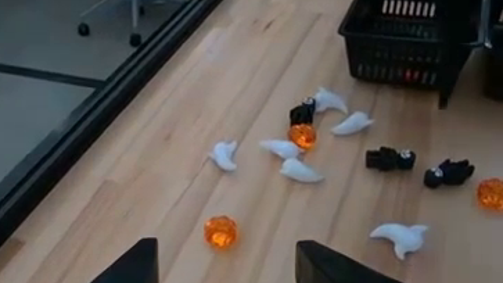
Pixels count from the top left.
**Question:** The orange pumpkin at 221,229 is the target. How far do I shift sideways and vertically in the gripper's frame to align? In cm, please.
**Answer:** 0.1 cm to the left; 7.8 cm down.

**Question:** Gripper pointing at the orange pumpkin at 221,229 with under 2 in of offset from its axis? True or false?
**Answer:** False.

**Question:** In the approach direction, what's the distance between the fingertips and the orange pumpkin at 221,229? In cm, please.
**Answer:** Approximately 18.2 cm.

